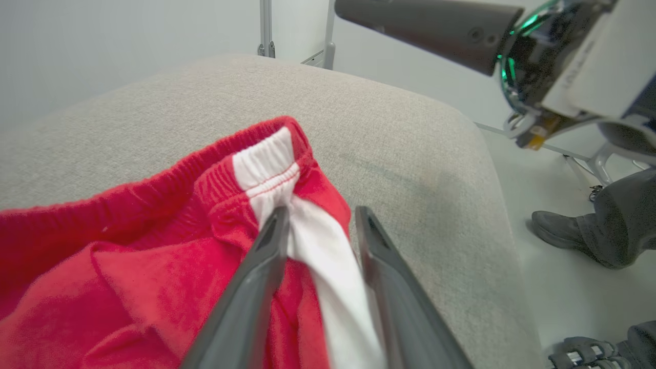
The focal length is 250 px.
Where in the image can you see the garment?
(154, 246)

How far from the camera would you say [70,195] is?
0.545ft

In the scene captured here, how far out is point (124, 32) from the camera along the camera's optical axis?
55.3 centimetres

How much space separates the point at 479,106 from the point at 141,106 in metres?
1.02

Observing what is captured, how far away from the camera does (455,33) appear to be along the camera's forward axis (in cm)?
13.6

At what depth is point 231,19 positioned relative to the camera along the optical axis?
33.08 inches

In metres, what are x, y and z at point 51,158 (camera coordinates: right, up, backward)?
(-0.228, 0.031, -0.195)

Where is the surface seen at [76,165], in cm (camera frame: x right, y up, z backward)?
(-20.0, 2.5, -19.0)

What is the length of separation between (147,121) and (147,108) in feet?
0.12

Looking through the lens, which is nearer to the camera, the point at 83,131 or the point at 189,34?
the point at 83,131

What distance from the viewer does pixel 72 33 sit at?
1.512 ft

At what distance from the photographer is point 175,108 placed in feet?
0.92

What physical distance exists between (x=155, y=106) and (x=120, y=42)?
1.515ft

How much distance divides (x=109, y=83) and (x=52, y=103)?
0.13 meters

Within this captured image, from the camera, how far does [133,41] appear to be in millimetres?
579

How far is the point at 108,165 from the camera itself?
193 millimetres

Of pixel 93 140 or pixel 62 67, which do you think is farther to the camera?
pixel 62 67

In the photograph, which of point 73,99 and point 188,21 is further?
point 188,21
